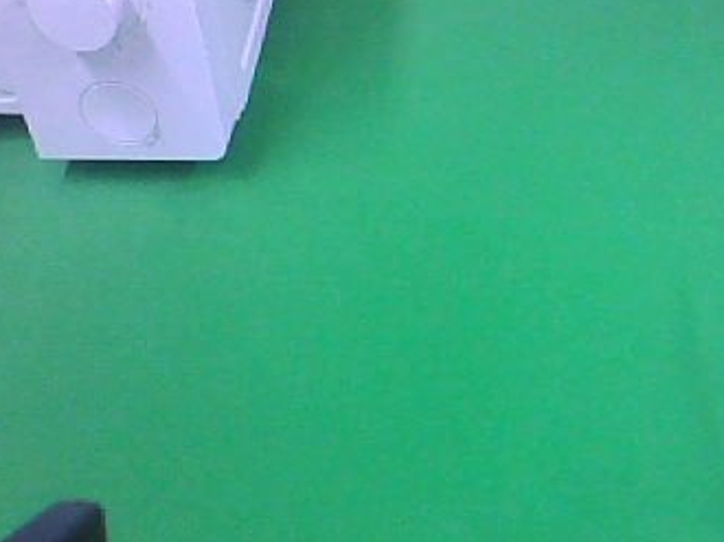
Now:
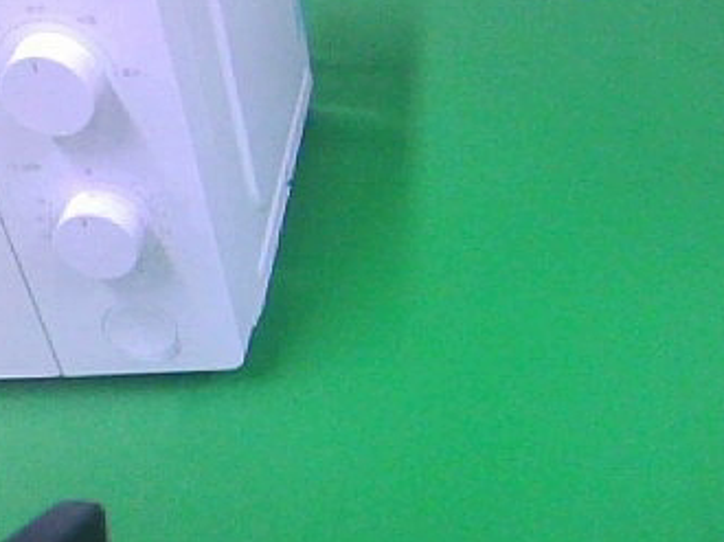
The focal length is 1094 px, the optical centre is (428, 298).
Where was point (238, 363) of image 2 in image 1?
[220, 154]
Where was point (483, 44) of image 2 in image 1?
out of view
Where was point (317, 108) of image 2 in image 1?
out of view
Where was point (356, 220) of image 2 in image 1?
[345, 25]
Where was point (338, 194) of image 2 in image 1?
out of view
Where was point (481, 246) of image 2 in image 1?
[473, 57]
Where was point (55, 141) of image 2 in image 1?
out of view
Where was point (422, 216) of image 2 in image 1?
[413, 24]
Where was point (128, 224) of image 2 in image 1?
out of view
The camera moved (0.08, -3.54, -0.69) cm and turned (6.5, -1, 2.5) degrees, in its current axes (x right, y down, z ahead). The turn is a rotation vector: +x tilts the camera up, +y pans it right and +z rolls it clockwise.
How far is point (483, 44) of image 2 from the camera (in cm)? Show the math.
Same point in image 1: out of view, so can't triangulate
Estimated depth ≈ 81.0 cm
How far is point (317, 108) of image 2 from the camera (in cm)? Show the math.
Same point in image 1: out of view, so can't triangulate
Estimated depth ≈ 75.6 cm
